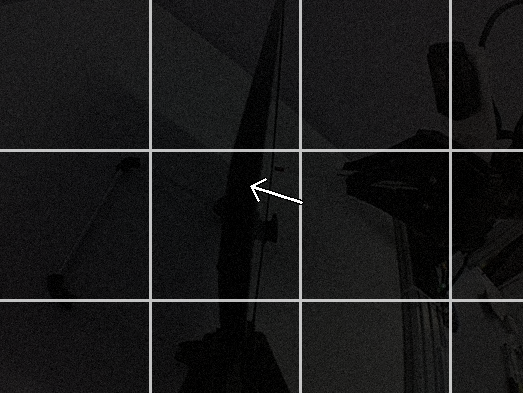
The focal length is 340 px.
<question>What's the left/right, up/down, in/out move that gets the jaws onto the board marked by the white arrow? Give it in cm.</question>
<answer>0.2 cm to the right; 5.6 cm up; 0.5 cm back</answer>
